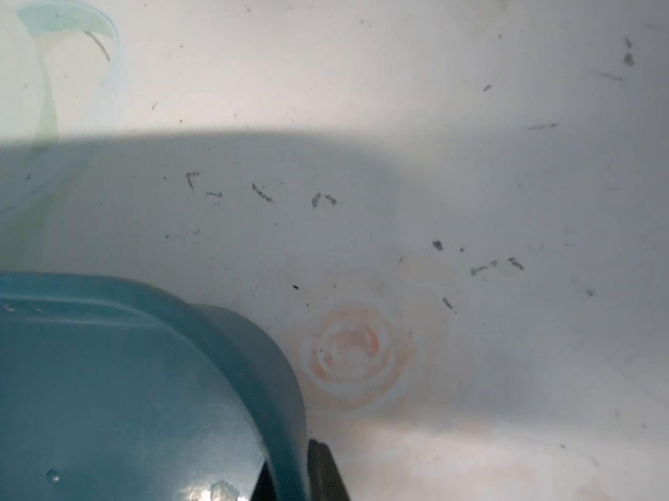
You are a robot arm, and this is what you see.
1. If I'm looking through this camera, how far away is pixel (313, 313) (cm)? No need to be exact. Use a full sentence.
From where the picture was taken, pixel (313, 313) is about 13 cm away.
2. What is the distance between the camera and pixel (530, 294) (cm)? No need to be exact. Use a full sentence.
Along the camera's viewing axis, pixel (530, 294) is 13 cm out.
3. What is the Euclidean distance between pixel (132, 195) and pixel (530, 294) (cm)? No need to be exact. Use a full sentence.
In the real scene, pixel (132, 195) and pixel (530, 294) are separated by 16 cm, point to point.
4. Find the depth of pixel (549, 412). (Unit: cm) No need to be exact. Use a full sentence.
The distance from the camera to pixel (549, 412) comes out to 12 cm.
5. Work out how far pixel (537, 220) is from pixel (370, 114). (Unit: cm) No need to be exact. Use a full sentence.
In the real scene, pixel (537, 220) and pixel (370, 114) are separated by 7 cm, point to point.
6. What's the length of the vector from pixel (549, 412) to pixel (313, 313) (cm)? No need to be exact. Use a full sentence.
The estimated distance from pixel (313, 313) to pixel (549, 412) is 9 cm.
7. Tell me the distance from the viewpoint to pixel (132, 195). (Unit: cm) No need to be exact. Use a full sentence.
From where the picture was taken, pixel (132, 195) is about 14 cm away.
